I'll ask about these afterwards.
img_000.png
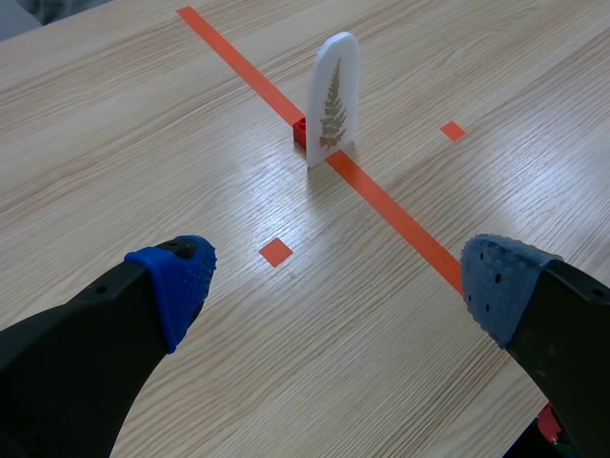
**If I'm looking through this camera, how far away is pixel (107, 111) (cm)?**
~36.2cm.

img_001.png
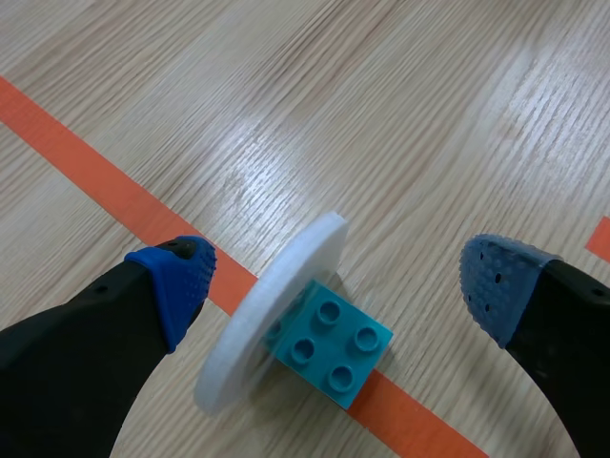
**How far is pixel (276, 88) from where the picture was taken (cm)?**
~19.9cm.

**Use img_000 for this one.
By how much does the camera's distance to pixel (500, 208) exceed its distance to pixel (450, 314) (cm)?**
~4.3cm.

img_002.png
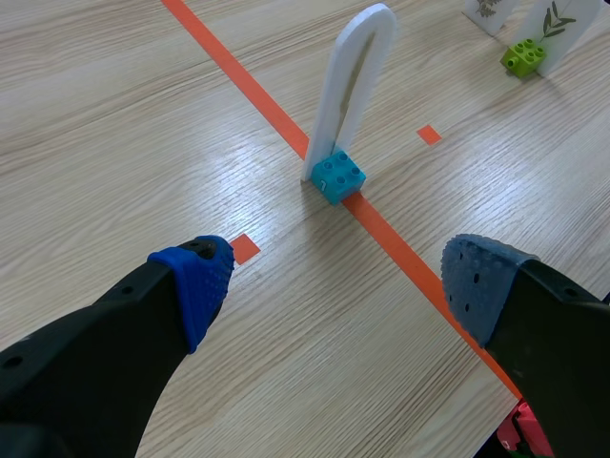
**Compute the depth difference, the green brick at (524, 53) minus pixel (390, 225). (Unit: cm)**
~9.6cm.

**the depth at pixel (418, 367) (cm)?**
~26.3cm.

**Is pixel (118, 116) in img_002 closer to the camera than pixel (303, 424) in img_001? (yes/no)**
No.

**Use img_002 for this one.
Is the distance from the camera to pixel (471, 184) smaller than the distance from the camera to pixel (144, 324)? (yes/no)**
No.

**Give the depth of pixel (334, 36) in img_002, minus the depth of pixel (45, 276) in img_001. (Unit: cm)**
22.5cm.

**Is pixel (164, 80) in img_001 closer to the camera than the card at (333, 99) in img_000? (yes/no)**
Yes.

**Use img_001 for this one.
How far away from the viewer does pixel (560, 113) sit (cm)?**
~18.2cm.

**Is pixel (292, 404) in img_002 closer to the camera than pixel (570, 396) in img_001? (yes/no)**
No.

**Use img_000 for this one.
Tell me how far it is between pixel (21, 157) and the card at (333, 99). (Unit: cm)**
~28.5cm.

